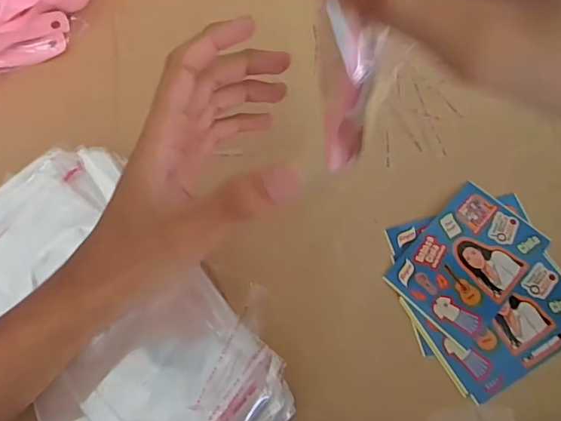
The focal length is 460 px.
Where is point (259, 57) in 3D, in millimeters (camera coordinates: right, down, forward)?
(-12, -88, 254)

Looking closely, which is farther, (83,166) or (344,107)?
(344,107)

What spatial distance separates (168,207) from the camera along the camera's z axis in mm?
207

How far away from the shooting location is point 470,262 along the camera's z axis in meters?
0.297

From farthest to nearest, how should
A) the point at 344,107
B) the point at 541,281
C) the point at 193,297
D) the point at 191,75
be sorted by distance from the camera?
1. the point at 344,107
2. the point at 541,281
3. the point at 193,297
4. the point at 191,75

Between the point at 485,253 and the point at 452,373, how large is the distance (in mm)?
74

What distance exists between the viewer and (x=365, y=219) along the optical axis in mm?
310

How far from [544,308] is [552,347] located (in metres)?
0.021

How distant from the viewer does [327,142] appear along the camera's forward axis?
0.319 metres

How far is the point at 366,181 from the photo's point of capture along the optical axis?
0.317m

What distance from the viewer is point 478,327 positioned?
28.6cm

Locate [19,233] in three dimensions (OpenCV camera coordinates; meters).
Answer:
(-0.158, 0.013, 0.277)

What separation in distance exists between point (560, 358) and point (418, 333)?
3.18 inches

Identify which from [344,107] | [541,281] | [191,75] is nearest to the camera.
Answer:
[191,75]

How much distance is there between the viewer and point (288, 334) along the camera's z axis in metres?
0.290

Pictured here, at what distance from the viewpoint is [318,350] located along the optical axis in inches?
11.43

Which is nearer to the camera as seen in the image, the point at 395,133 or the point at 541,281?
the point at 541,281

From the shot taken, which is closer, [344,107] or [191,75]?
[191,75]

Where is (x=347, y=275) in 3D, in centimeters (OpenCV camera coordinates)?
(4.1, 3.9, 29.9)

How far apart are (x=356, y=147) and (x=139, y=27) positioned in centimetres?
20.9

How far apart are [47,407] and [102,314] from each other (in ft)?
0.254

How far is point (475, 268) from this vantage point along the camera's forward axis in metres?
0.296
